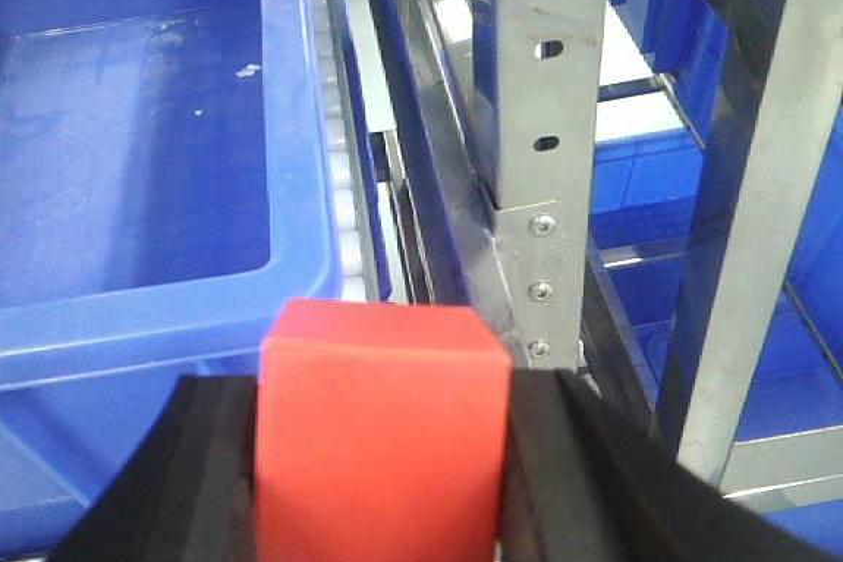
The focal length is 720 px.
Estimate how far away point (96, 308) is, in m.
0.197
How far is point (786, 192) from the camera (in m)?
0.361
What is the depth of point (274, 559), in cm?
9.7
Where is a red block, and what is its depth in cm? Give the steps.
Pixel: (381, 442)
Opposite edges: (256, 440), (505, 450)
Size in the image = √((505 − 256)² + (450 − 440)²) = 249 px
Physical size ≈ 3.3 cm
Distance = focal length × physical size ÷ size in the image = 720 × 3.3 ÷ 249 = 9.5 cm
